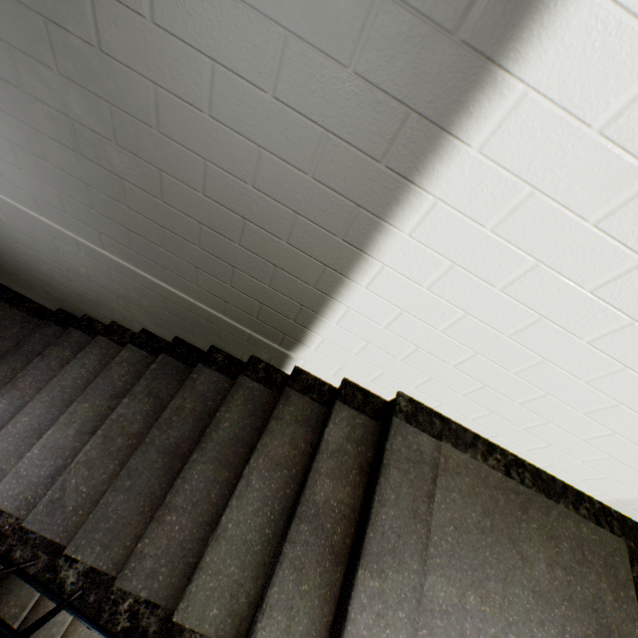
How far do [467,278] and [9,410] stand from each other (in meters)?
3.15

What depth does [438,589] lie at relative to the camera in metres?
1.46

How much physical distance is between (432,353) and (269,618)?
1351mm

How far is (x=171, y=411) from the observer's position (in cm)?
207

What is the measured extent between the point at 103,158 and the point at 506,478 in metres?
2.68

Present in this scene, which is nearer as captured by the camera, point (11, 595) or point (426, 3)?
point (426, 3)

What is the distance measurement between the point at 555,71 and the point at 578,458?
1950 millimetres

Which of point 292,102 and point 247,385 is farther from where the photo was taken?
point 247,385

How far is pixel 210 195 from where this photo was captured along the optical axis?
1342 mm

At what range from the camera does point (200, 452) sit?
1.86 m

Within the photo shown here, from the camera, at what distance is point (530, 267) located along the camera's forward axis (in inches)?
42.4

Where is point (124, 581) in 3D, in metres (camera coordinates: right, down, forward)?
(-0.91, 1.22, 1.49)

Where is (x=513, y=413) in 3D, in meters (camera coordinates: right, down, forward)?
(1.04, 0.50, 1.70)

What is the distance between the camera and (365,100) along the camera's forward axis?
0.89m

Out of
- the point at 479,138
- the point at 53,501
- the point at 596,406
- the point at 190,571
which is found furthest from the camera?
the point at 53,501

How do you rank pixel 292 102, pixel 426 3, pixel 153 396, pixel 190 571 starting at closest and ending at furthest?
1. pixel 426 3
2. pixel 292 102
3. pixel 190 571
4. pixel 153 396

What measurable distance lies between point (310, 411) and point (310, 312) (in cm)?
71

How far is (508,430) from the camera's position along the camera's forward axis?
72.2 inches

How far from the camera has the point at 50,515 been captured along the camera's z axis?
1760 millimetres

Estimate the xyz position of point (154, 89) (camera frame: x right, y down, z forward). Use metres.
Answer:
(-0.56, -0.78, 1.09)

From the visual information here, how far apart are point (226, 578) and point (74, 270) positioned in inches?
87.2

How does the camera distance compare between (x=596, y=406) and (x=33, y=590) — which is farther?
(x=33, y=590)

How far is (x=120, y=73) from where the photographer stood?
42.8 inches
